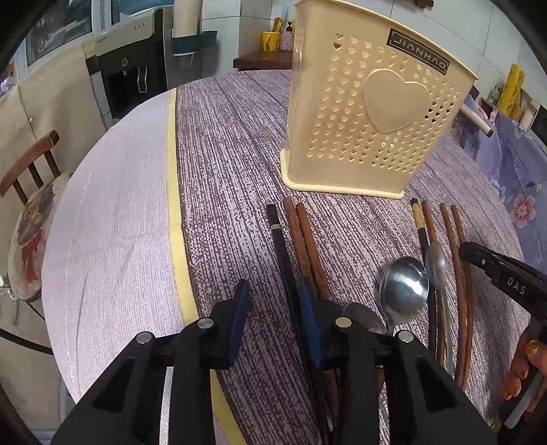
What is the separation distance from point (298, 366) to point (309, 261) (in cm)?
6.9

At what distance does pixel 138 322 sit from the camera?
0.343 ft

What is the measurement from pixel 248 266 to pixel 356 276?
0.247 ft

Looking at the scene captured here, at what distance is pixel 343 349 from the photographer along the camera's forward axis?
66 millimetres

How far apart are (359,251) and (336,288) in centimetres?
3.6

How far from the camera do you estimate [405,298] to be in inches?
4.43

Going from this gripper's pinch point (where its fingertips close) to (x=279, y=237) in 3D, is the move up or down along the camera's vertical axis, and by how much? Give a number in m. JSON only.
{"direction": "up", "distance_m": 0.029}

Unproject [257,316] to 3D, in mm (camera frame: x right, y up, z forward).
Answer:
(-10, -51, 118)

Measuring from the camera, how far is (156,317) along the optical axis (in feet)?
0.358

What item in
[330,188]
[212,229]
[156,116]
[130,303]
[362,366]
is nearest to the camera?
[362,366]

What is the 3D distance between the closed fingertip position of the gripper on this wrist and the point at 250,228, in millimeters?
45

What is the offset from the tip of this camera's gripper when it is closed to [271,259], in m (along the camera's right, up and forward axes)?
(-0.002, 0.015, 0.010)

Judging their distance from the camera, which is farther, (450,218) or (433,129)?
(450,218)

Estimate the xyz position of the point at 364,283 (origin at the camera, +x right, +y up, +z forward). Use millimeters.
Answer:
(64, -38, 135)

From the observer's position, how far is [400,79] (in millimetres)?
88

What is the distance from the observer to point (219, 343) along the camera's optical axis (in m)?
0.070

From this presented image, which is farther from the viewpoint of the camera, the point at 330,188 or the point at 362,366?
the point at 330,188

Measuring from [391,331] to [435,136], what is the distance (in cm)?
15.5

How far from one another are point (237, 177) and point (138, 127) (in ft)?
0.636

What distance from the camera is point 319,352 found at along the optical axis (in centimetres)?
6.7

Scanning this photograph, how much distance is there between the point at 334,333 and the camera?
2.90 inches

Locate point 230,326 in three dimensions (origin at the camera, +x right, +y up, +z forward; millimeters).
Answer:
(-18, -40, 79)

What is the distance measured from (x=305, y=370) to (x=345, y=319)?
0.051 m

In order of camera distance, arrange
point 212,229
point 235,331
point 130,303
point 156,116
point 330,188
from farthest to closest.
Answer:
point 156,116
point 330,188
point 212,229
point 130,303
point 235,331

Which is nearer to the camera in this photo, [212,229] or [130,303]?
[130,303]

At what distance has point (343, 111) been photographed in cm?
11.6

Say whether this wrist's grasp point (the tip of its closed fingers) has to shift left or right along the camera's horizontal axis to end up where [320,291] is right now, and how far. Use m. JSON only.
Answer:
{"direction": "right", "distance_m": 0.030}
